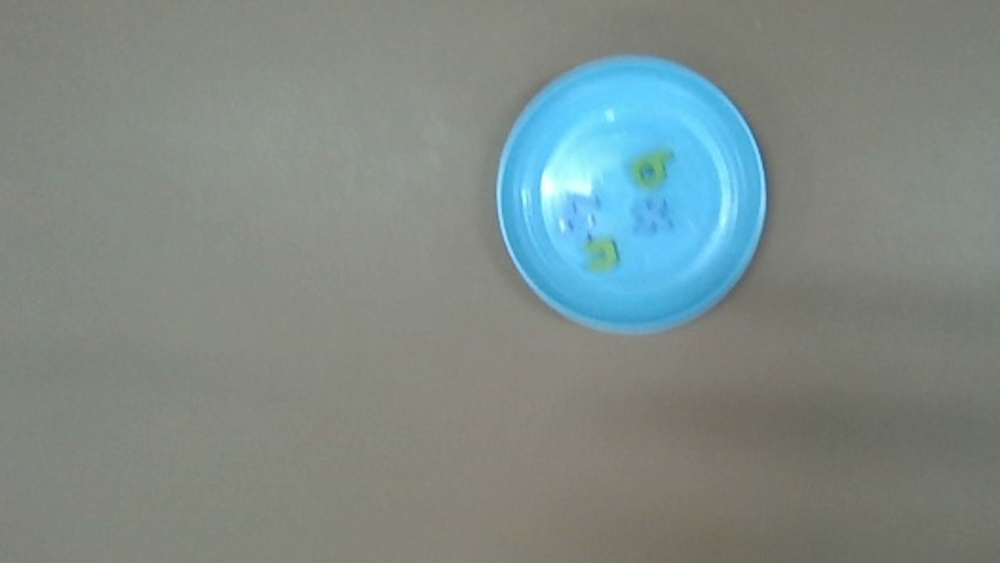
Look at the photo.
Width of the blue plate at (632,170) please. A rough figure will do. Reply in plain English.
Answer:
My estimate is 20cm.
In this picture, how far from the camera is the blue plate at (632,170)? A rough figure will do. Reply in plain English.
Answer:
It's about 56cm away.
